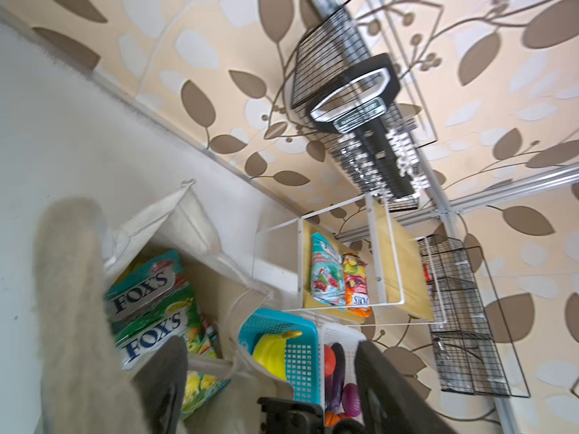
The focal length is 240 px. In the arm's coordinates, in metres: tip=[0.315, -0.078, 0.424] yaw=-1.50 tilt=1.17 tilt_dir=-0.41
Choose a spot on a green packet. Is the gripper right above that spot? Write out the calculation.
Green packet: pixel (172, 318)
Spot straight below the gripper: (56, 357)
Offset right in the picture ≈ 0.097 m
Offset up in the picture ≈ 0.045 m
Picture right, in the arm's axes = (cos(yaw), sin(yaw)) = (cos(-1.50), sin(-1.50)) = (0.071, -0.997)
Picture up, in the arm's axes = (-sin(yaw), cos(yaw)) = (0.997, 0.071)
Move = offset right × picture right + offset up × picture up = 0.097 × (0.071, -0.997) + 0.045 × (0.997, 0.071) = (0.052, -0.094) m
Target = tip + move = (0.315, -0.078) + (0.052, -0.094) = (0.367, -0.172) m
Distance to move = √(0.052² + (-0.094)²) = 0.107 m
Lined up (within 0.02 m)? 0.107 ≥ 0.02, so no
